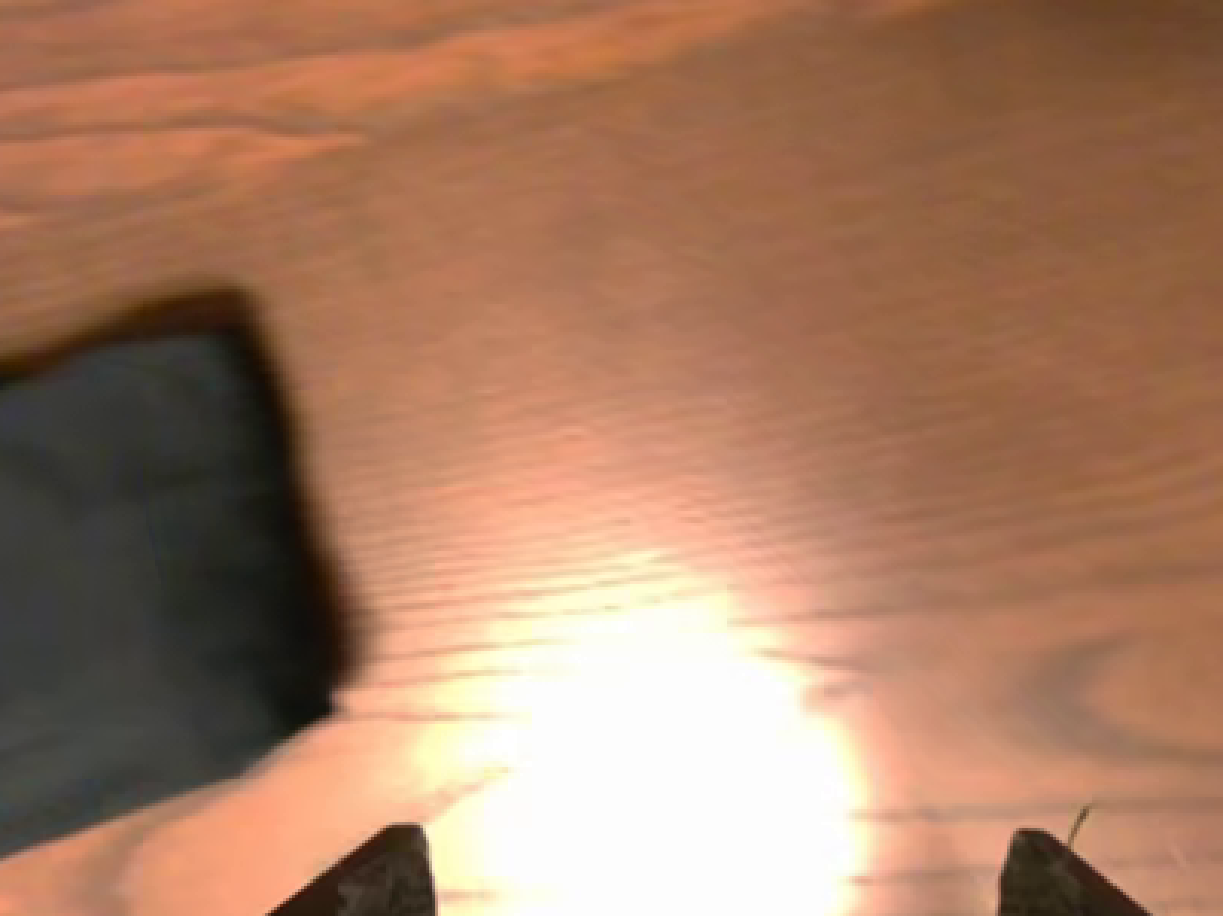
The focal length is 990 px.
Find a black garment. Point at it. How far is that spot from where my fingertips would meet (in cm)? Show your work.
Where the fingertips would meet: at (716, 906), depth ≈ 9.5 cm
Black garment: at (47, 640), depth ≈ 28.2 cm
Ahead = object depth − fingertip depth = 28.2 − 9.5 = 18.7 cm
Right of the fingertips ≈ -19.3 cm
Down from the fingertips ≈ -0.7 cm
Distance = √(ahead² + right² + down²) = √(18.7² + (-19.3)² + (-0.7)²) = 26.9 cm
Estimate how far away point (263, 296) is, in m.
0.288
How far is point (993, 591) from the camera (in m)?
0.290
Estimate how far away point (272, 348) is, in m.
0.291
